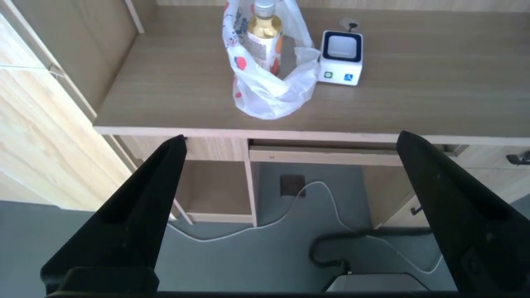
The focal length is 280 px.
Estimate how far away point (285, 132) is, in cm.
55.8
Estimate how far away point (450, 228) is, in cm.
9.3
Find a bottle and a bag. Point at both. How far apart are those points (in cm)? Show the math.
Bottle: pixel (263, 33), depth ≈ 52.2 cm
Bag: pixel (269, 98), depth ≈ 51.5 cm
Offset across the image ≈ 12.6 cm
Depth offset = 52.2 - 51.5 = 0.7 cm
Total distance = sqrt(offset across the image^2 + depth offset^2) = sqrt(12.6^2 + 0.7^2) = 12.6 cm
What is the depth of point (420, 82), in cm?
64.0
